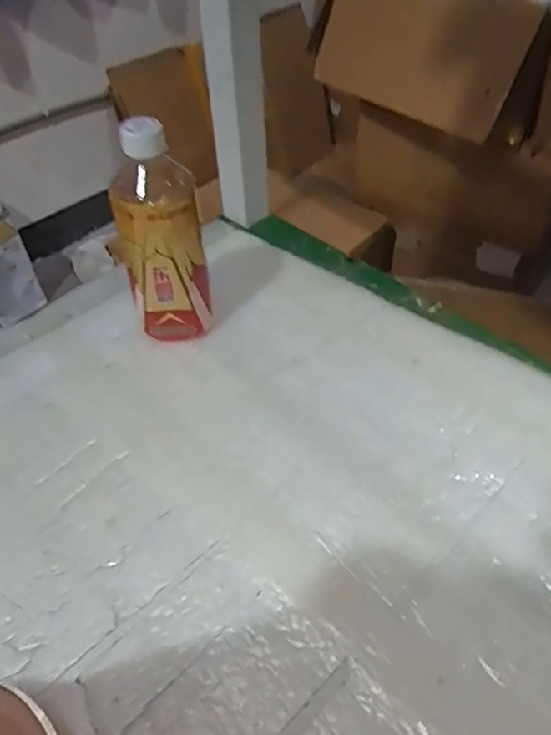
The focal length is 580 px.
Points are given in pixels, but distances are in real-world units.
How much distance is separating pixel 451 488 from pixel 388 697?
0.149 meters

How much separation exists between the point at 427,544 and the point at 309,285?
0.926ft

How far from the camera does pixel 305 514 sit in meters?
0.401

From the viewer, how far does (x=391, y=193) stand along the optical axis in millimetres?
1600

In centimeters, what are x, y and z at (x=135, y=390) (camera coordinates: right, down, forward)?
(-11.8, 1.9, 48.8)

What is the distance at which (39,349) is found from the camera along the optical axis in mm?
533

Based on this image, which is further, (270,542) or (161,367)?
(161,367)

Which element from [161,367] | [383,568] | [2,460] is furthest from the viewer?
[161,367]

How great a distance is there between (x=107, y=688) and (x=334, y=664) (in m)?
0.131

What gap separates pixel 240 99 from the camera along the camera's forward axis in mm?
575

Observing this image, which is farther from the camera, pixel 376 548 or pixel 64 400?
pixel 64 400

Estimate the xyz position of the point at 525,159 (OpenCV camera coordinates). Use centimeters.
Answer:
(55.9, -46.4, 129.2)

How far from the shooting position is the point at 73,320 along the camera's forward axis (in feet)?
1.829

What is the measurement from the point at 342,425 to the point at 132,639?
0.212m

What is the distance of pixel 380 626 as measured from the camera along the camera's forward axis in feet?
1.145

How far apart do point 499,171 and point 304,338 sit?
1.018m

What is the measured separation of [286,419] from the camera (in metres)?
0.459

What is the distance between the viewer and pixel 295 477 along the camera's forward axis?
0.422 m

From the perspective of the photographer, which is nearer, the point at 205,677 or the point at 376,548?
the point at 205,677

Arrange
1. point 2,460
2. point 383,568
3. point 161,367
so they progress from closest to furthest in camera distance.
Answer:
point 383,568
point 2,460
point 161,367

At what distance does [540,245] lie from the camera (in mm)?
1487

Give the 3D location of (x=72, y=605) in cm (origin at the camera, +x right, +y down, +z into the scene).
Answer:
(-12.8, 15.0, 36.4)

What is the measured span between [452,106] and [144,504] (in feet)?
3.705
